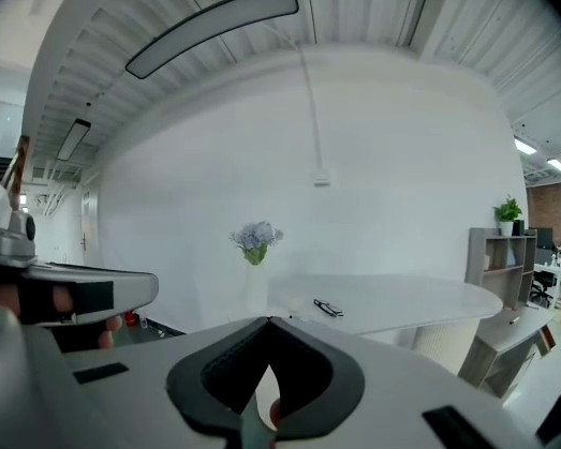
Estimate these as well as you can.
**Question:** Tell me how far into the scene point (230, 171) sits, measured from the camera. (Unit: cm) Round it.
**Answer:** 107cm.

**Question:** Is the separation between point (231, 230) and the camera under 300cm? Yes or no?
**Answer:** Yes.

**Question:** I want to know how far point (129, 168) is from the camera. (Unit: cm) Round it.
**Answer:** 137cm.

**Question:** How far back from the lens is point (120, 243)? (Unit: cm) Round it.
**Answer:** 139cm.

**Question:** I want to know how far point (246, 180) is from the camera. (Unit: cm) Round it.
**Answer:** 104cm.

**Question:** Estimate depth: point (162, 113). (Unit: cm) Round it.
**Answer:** 127cm.

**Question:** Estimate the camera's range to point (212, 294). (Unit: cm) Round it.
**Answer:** 108cm.

